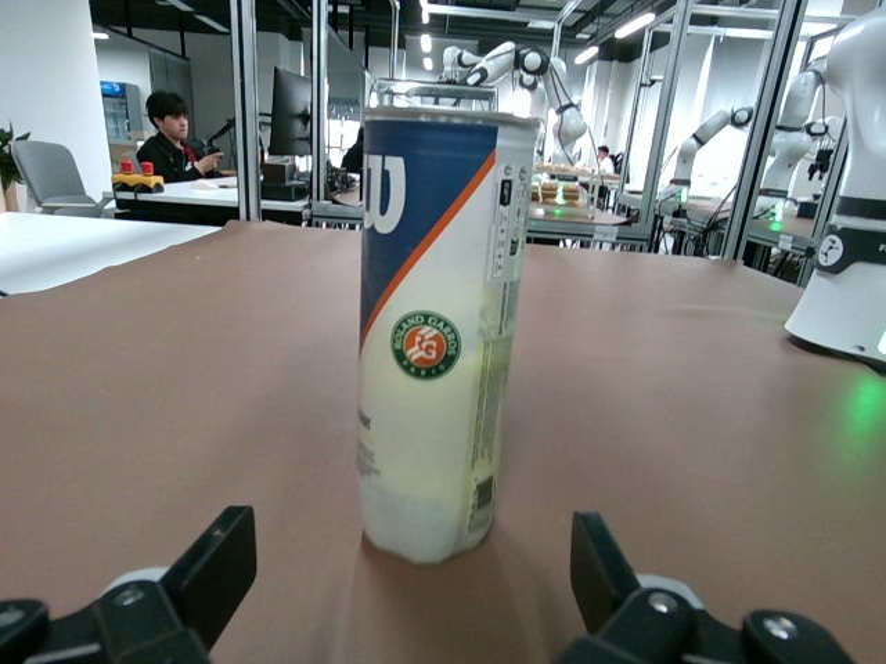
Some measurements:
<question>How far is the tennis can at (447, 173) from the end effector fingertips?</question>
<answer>Approx. 128 millimeters.</answer>
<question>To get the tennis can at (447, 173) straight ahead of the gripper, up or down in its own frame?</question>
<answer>Up.</answer>
